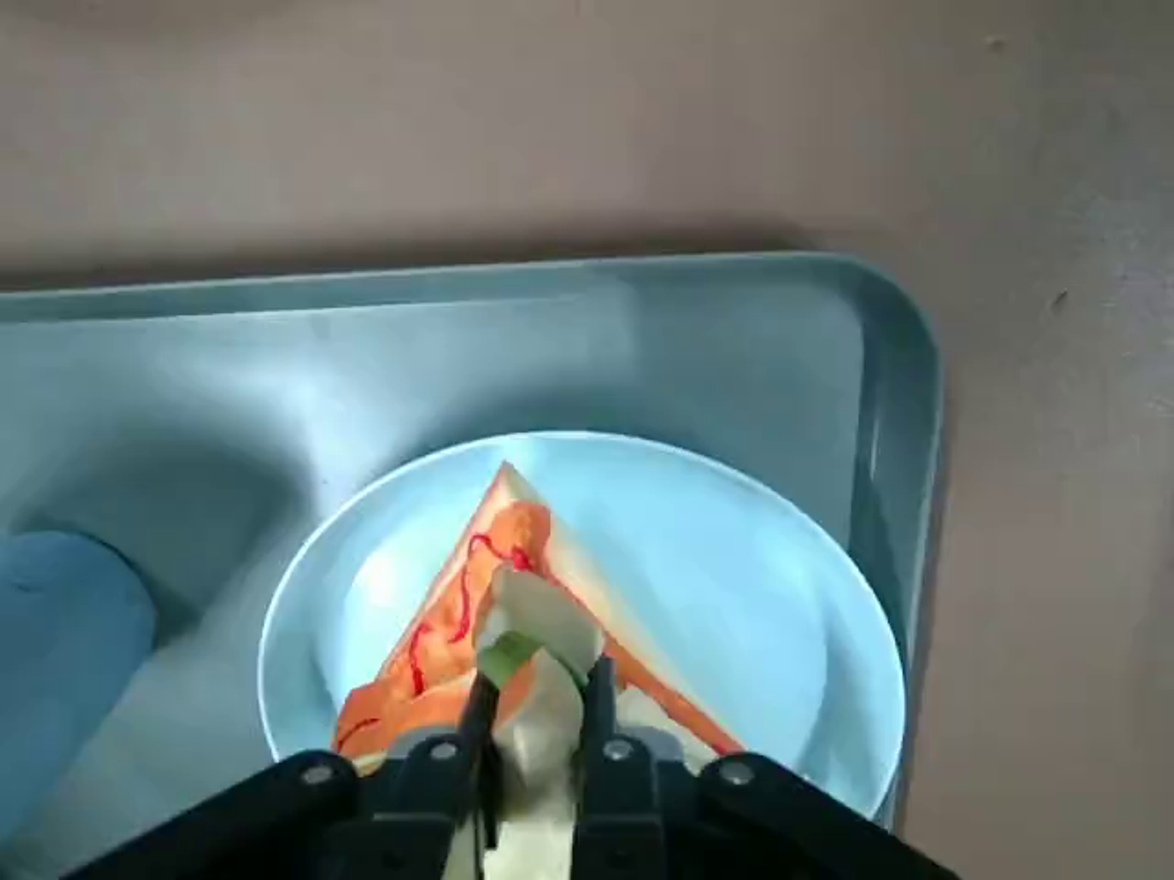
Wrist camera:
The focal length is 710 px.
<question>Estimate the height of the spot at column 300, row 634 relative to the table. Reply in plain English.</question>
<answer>Its height is 2.3 cm.</answer>
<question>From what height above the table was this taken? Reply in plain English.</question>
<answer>The camera is at 19.1 cm.</answer>
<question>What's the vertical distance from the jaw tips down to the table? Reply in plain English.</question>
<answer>The tips are 6.6 cm up.</answer>
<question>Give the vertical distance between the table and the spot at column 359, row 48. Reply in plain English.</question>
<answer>Its height is 0.0 cm.</answer>
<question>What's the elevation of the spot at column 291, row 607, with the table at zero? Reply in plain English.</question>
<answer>It's 2.6 cm up.</answer>
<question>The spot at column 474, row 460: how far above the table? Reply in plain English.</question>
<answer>Its height is 2.2 cm.</answer>
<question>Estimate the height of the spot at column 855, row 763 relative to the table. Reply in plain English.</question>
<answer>It's 2.3 cm up.</answer>
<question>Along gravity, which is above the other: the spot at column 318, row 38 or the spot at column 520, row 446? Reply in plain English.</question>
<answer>The spot at column 520, row 446 is higher.</answer>
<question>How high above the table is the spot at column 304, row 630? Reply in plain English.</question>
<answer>It's 2.2 cm up.</answer>
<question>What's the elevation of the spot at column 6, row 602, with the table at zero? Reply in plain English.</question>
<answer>It's 4.4 cm up.</answer>
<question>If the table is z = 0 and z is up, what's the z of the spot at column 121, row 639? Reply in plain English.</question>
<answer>It's 2.4 cm up.</answer>
